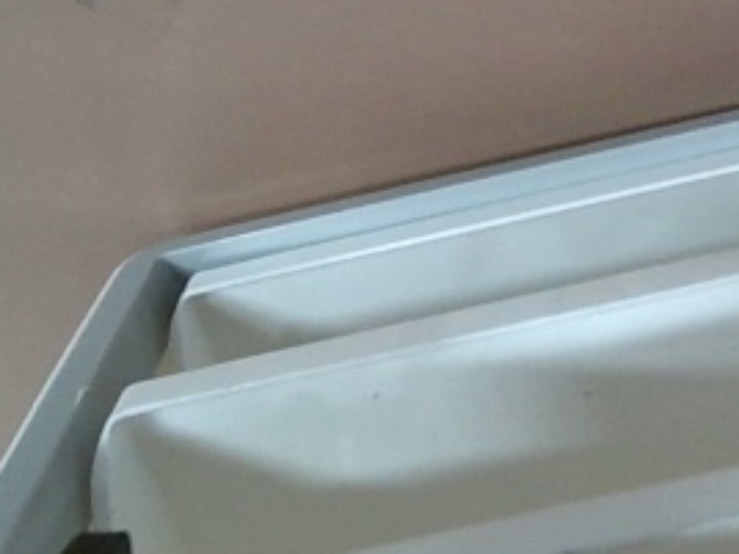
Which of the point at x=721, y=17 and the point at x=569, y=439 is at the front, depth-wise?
the point at x=569, y=439
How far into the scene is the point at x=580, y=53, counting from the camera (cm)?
29.2 cm
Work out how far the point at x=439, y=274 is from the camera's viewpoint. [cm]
29.6 cm
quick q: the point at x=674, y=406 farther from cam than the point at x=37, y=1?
nope
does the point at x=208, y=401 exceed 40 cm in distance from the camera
nope
